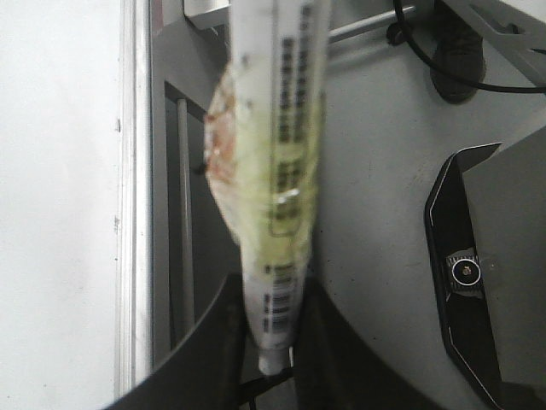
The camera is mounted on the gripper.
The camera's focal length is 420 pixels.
Comparing the point at column 344, row 336 with the point at column 142, row 335, the object at greater depth is the point at column 142, row 335.
Comparing the point at column 369, row 110 with the point at column 85, row 233, the object at greater depth is the point at column 369, row 110.
Comparing the point at column 305, row 280 with the point at column 421, row 200, the object at greater depth is the point at column 421, row 200.
The point at column 397, row 72 has a depth from the camera of 44.0 in.
